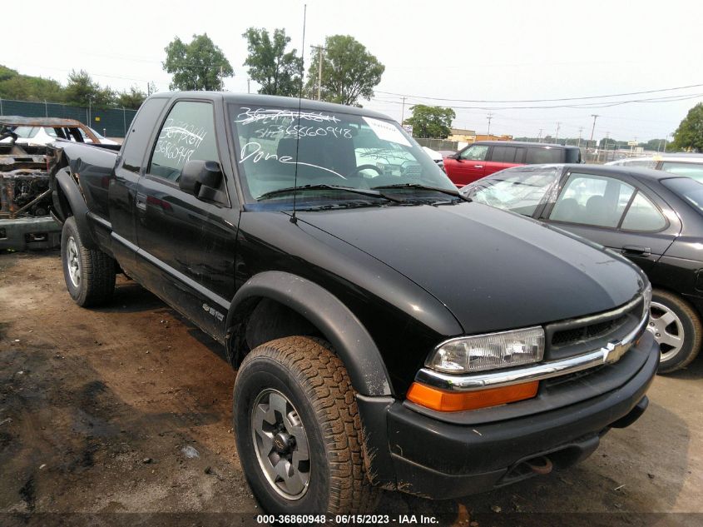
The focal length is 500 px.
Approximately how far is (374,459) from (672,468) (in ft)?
7.09

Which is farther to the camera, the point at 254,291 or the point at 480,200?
the point at 480,200

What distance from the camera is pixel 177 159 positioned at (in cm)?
318

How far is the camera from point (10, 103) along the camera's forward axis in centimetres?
3731

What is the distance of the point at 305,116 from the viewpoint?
10.0 feet

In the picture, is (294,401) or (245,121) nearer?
(294,401)

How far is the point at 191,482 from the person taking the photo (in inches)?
97.3

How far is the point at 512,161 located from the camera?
14.0 m

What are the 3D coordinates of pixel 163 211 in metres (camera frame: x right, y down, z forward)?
(-1.15, -0.32, 3.08)

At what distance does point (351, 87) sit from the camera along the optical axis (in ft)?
212

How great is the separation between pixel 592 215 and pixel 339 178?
269cm

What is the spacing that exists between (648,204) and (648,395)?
151 centimetres

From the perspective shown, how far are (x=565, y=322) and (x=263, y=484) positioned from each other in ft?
4.73

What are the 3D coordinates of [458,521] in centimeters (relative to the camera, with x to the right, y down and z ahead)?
(50, 121, 235)

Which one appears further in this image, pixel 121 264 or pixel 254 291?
pixel 121 264

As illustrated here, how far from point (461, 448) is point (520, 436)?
22cm

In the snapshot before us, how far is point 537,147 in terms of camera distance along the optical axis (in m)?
13.5

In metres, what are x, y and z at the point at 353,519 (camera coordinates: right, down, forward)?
(0.01, 0.96, 1.88)

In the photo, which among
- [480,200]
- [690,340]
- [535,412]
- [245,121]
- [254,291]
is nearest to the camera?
[535,412]

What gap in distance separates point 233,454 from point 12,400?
151 centimetres

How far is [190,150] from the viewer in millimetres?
3045

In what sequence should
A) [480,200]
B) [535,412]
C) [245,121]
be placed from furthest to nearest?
[480,200]
[245,121]
[535,412]

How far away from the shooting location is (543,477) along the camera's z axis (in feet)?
9.02
